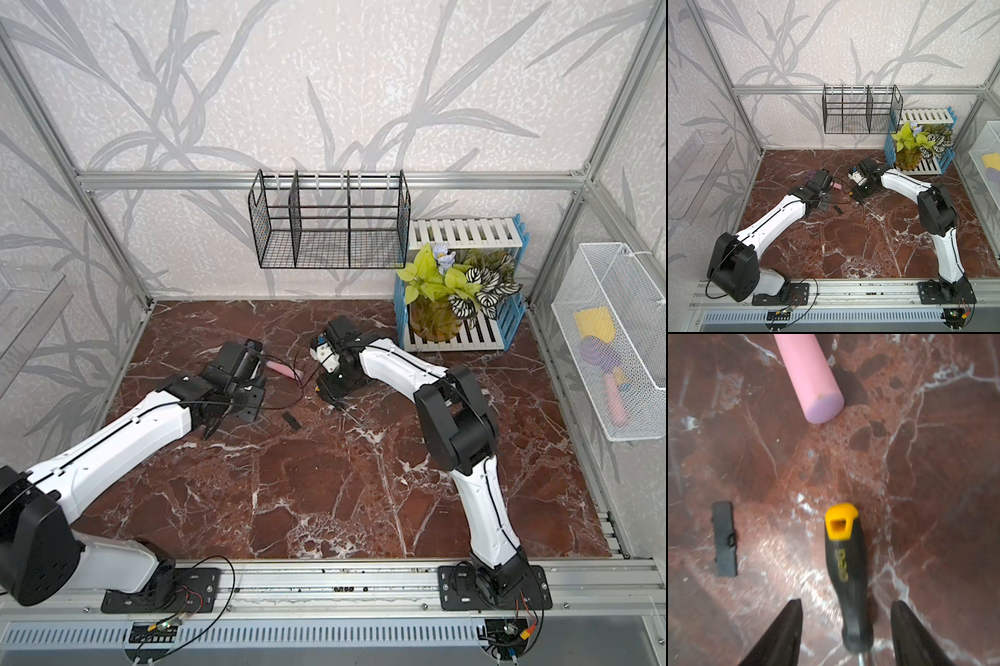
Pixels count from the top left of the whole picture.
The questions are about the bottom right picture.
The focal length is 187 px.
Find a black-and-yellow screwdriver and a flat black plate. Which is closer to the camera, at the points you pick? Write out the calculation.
Black-and-yellow screwdriver: pixel (845, 558), depth ≈ 10.6 cm
Flat black plate: pixel (724, 540), depth ≈ 15.1 cm
Compare the depths: 10.6 < 15.1
Closer: black-and-yellow screwdriver
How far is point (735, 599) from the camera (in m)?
0.15
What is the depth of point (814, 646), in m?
0.14
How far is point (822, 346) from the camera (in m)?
0.12
